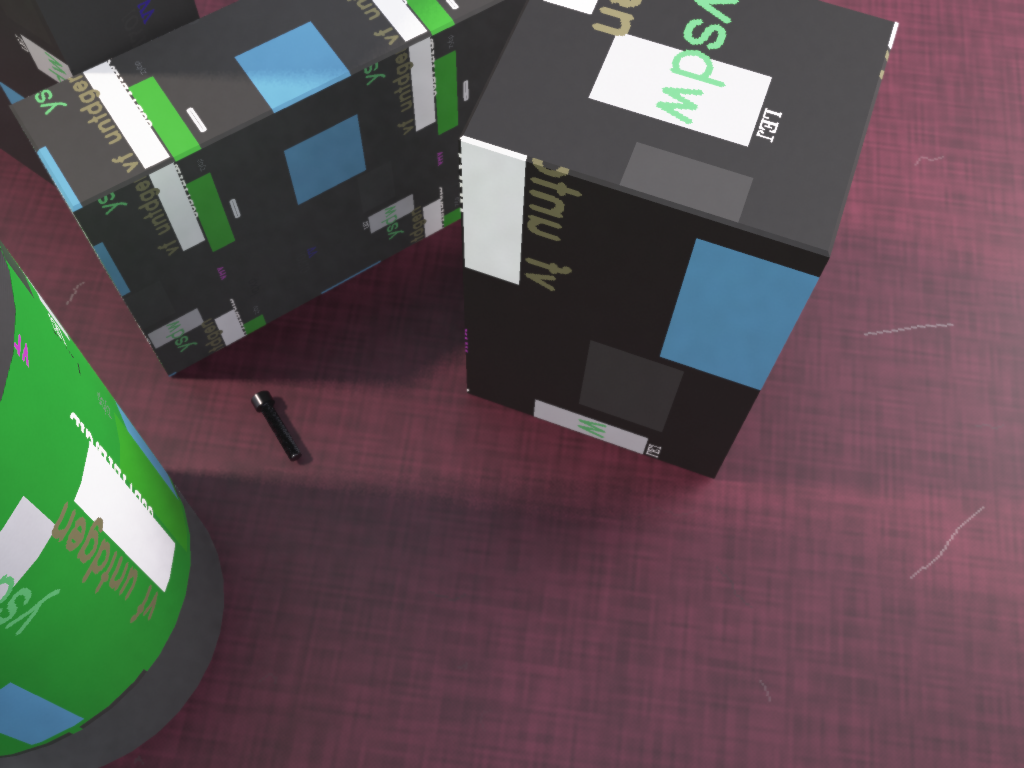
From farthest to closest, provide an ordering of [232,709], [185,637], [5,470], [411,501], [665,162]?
[411,501]
[232,709]
[185,637]
[665,162]
[5,470]

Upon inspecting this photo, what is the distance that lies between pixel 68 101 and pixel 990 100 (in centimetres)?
30.6

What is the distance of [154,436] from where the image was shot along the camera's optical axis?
1.097ft

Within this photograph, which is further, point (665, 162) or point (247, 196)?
point (247, 196)

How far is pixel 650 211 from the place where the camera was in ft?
0.75

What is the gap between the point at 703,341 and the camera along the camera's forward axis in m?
0.27

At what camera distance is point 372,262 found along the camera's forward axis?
14.12 inches

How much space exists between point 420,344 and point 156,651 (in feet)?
0.41

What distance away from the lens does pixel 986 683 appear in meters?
0.31

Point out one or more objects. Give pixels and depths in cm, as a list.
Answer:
- box (657, 208): 22.7 cm

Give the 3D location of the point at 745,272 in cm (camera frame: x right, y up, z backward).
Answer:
(4.9, 2.3, -23.5)

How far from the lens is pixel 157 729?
0.971ft

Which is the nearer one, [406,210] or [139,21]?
[139,21]

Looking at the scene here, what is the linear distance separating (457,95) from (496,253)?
0.07 m

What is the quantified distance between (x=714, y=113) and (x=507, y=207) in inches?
1.90

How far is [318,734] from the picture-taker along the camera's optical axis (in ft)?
0.98

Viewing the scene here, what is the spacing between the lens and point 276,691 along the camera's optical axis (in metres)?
0.30

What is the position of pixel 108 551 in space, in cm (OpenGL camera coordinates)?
(-8.0, -3.3, -22.1)
